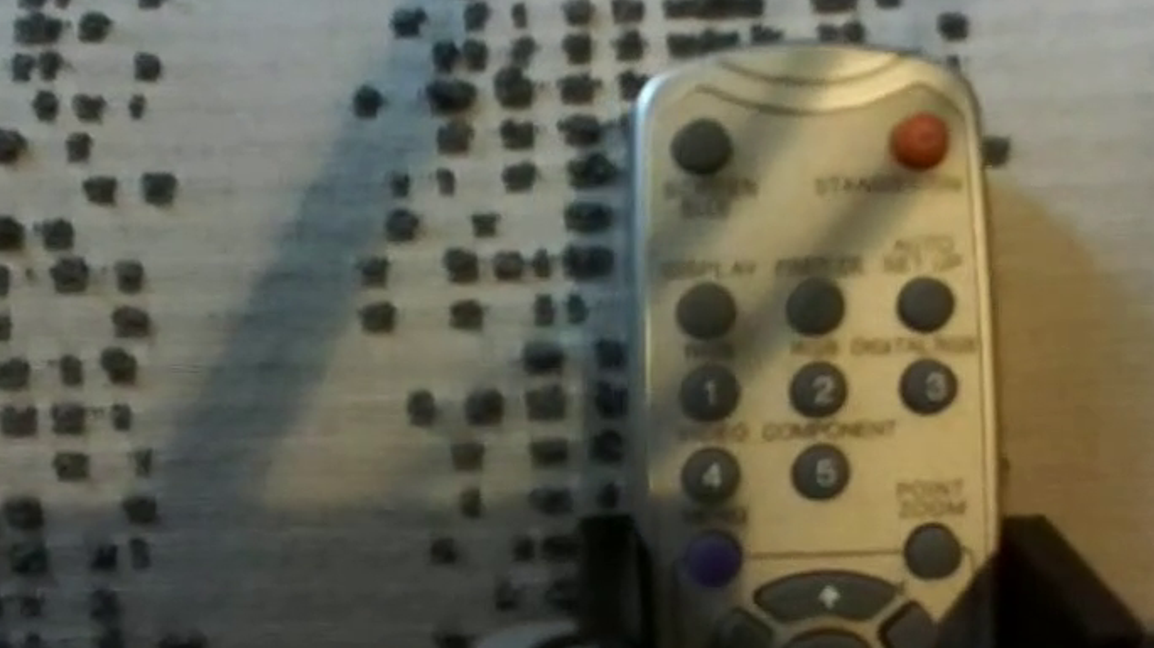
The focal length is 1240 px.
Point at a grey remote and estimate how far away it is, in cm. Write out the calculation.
Location: (815, 419)
Endpoints: (633, 409), (994, 409)
Size in pixels = 994 - 633 = 361 px
Actual size ≈ 4.5 cm
Depth = focal length * actual size / size in pixels = 1240 * 4.5 / 361 = 15.5 cm
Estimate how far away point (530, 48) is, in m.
0.180
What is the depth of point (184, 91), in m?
0.183
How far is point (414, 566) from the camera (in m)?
0.175
